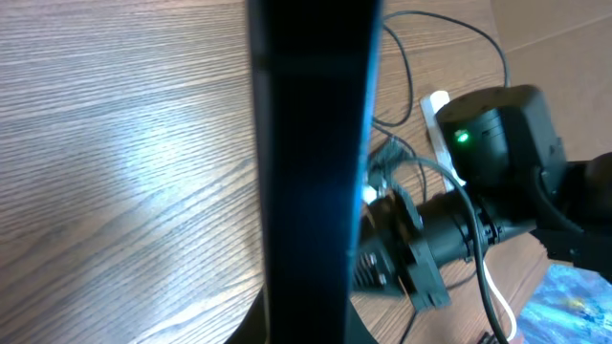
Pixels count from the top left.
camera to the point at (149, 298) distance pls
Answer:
29.0 cm
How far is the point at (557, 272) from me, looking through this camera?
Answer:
87.7 cm
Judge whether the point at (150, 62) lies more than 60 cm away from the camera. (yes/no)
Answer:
No
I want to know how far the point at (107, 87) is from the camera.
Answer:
28.5 cm
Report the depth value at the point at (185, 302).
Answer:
30.7 cm
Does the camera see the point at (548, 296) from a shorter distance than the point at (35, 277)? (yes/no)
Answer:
No
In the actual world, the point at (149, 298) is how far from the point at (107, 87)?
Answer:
20.1 cm
